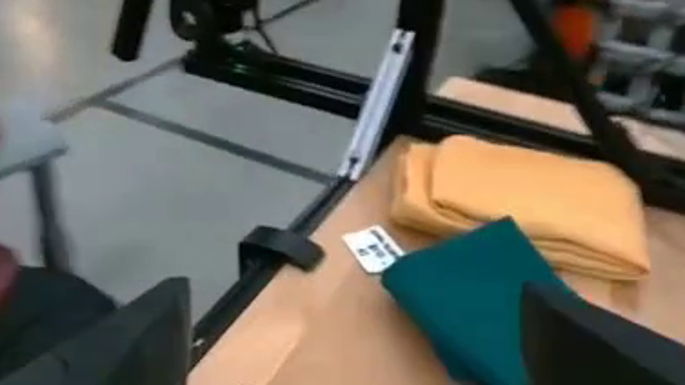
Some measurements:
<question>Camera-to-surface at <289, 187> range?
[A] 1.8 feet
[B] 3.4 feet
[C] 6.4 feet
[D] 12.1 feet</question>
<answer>[C] 6.4 feet</answer>
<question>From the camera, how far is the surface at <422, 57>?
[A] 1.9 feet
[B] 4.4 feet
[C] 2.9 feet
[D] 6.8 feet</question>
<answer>[A] 1.9 feet</answer>
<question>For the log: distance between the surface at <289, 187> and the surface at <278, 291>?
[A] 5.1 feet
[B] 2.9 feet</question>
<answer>[A] 5.1 feet</answer>
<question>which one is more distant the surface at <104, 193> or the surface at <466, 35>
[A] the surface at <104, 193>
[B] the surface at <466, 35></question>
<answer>[B] the surface at <466, 35></answer>
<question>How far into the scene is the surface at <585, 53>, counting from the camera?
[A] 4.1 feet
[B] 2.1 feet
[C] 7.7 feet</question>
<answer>[C] 7.7 feet</answer>
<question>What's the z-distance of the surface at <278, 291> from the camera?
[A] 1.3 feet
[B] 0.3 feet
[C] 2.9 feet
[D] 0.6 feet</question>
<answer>[A] 1.3 feet</answer>
